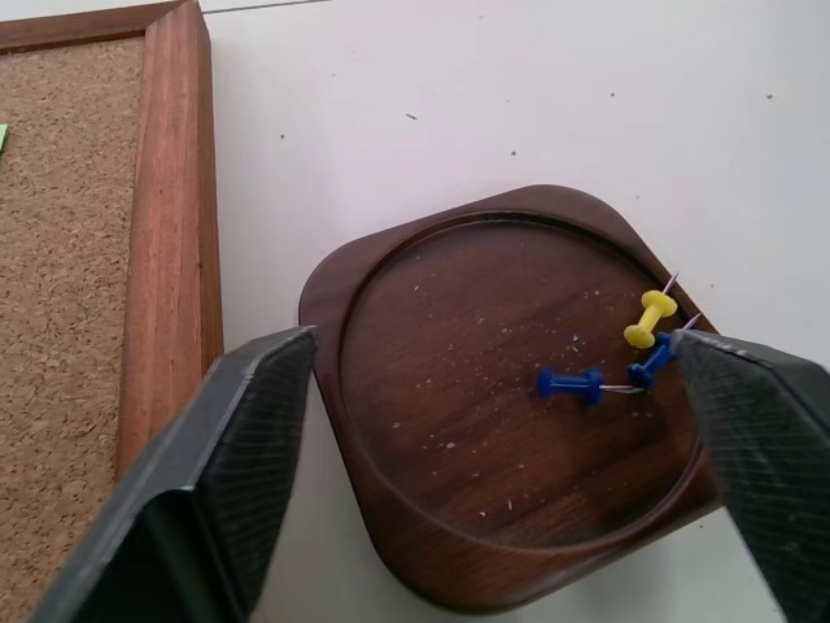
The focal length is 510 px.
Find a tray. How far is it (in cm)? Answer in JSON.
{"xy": [389, 391], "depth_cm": 12.0}
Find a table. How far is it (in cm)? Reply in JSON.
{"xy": [428, 116], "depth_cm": 18.1}
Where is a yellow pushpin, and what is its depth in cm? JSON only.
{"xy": [647, 317], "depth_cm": 12.8}
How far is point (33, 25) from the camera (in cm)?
18.7
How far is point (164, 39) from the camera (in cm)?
18.5
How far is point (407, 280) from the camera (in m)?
0.138
